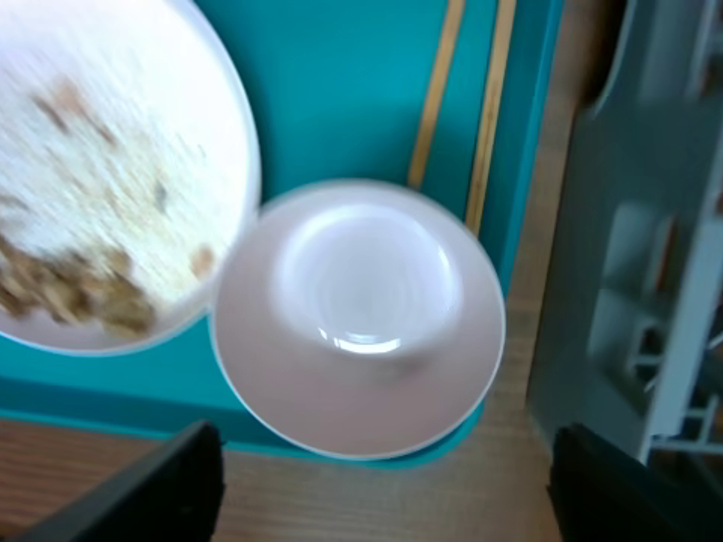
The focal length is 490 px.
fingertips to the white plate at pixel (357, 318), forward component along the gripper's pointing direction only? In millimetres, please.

The forward distance from the fingertips along the tool axis to the white plate at pixel (357, 318) is 136 millimeters.

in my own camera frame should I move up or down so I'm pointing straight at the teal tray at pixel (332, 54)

In image space, the end effector points at the teal tray after moving up.

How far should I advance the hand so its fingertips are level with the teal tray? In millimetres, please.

Along the tool axis, the teal tray sits beyond the tool tip by 163 millimeters.

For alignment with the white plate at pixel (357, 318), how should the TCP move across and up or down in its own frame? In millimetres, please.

Aligning the claw with the white plate at pixel (357, 318) in the tool frame takes 15 millimeters left and 50 millimeters down.

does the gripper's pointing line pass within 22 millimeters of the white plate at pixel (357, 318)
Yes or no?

No

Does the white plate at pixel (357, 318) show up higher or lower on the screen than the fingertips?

In the photo, the white plate at pixel (357, 318) appears higher than the fingertips.

